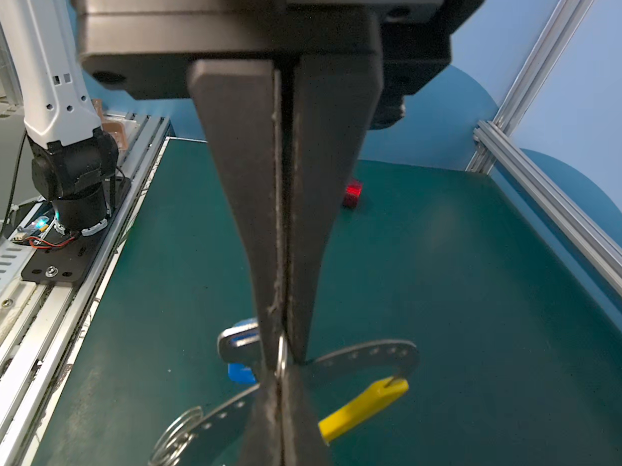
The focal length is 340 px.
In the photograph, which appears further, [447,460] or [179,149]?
[179,149]

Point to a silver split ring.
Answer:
(175,442)

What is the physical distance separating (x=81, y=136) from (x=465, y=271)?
1.902ft

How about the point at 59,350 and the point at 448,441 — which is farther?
the point at 448,441

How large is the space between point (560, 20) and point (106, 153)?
0.812 metres

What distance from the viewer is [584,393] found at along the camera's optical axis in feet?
1.557

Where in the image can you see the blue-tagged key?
[238, 345]

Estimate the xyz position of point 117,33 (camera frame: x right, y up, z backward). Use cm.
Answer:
(-4.2, 4.1, -6.6)

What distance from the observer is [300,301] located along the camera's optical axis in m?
0.104

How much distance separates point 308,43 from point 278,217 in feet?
0.132

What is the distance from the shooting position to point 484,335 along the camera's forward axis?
50.0cm

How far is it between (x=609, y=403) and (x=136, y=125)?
2.817ft

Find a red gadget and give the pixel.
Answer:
(354, 192)

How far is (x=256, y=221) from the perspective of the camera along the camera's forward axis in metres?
0.088

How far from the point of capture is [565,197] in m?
0.638

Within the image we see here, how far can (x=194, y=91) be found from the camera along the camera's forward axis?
0.070m

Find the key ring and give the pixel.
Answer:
[364, 353]

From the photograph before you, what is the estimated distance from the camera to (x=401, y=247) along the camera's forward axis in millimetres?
590

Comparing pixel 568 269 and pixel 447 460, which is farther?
pixel 568 269

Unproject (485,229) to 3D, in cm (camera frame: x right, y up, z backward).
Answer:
(32.1, 1.0, -67.9)

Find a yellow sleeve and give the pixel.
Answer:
(364, 408)

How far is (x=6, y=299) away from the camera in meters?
0.363
